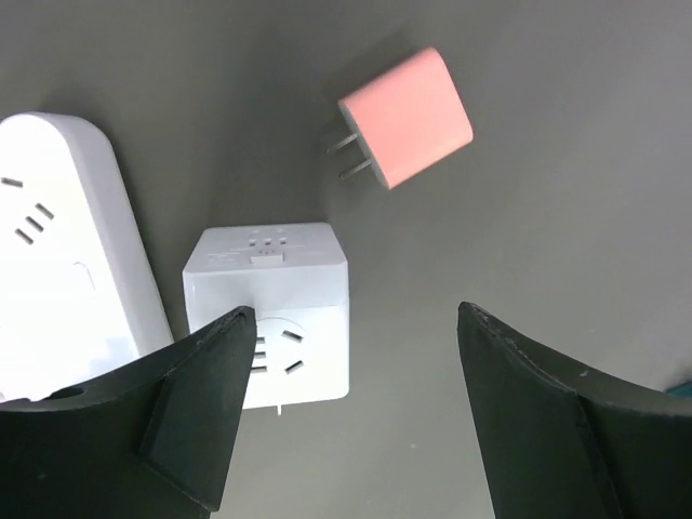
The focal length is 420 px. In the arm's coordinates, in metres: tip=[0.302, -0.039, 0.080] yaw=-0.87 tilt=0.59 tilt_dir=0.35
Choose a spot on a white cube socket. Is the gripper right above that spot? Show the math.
White cube socket: pixel (284, 270)
Where the gripper would land: (349, 304)
Offset right in the image ≈ -0.023 m
Offset up in the image ≈ 0.015 m
Image right, in the arm's axes = (cos(yaw), sin(yaw)) = (cos(-0.87), sin(-0.87)) = (0.645, -0.764)
Image up, in the arm's axes = (-sin(yaw), cos(yaw)) = (0.764, 0.645)
Move = offset right * image right + offset up * image up = -0.023 * (0.645, -0.764) + 0.015 * (0.764, 0.645) = (-0.003, 0.027) m
New position = tip + move = (0.302, -0.039) + (-0.003, 0.027) = (0.299, -0.012) m
Length of the move = sqrt((-0.003)^2 + 0.027^2) = 0.027 m
Lined up (within 0.02 m)? 0.027 >= 0.02, so no
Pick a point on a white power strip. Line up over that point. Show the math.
White power strip: pixel (80, 302)
Where the gripper would land: (349, 304)
Offset right in the image ≈ -0.099 m
Offset up in the image ≈ 0.001 m
Image right, in the arm's axes = (cos(yaw), sin(yaw)) = (cos(-0.87), sin(-0.87)) = (0.645, -0.764)
Image up, in the arm's axes = (-sin(yaw), cos(yaw)) = (0.764, 0.645)
Move = offset right * image right + offset up * image up = -0.099 * (0.645, -0.764) + 0.001 * (0.764, 0.645) = (-0.063, 0.076) m
New position = tip + move = (0.302, -0.039) + (-0.063, 0.076) = (0.239, 0.037) m
Length of the move = sqrt((-0.063)^2 + 0.076^2) = 0.099 m
Lined up to begin with (within 0.02 m)? 0.099 >= 0.02, so no
